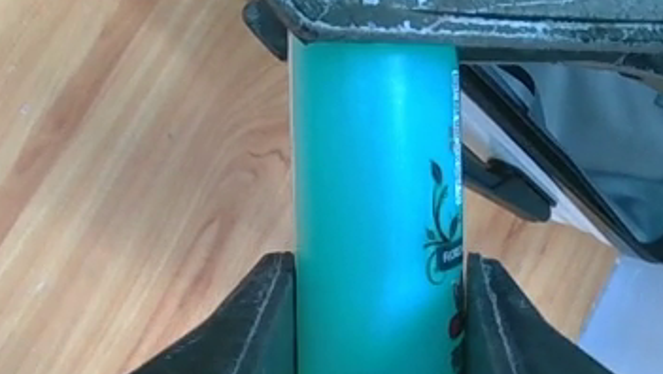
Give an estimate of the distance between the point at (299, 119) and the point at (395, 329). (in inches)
1.4 inches.
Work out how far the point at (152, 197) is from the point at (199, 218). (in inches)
1.1 inches.
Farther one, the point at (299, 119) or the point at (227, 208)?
The point at (227, 208).
